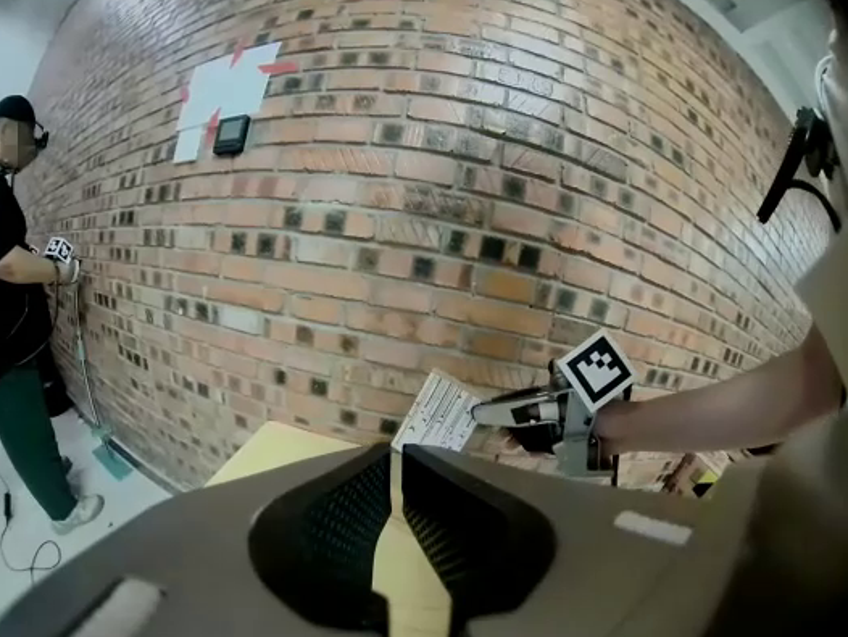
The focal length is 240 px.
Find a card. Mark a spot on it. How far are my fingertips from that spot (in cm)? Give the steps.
Where the fingertips would meet: pixel (407, 442), depth ~ 11.0 cm
Card: pixel (437, 410), depth ~ 32.8 cm
Ahead = object depth - fingertip depth = 32.8 - 11.0 = 21.8 cm
Right of the fingertips ~ 5.7 cm
Down from the fingertips ~ 5.8 cm
Straight-line distance = sqrt(ahead**2 + right**2 + down**2) = sqrt(21.8**2 + 5.7**2 + 5.8**2) = 23.3 cm
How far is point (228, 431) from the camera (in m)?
0.62
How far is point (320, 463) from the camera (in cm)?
8.3
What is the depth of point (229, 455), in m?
0.65
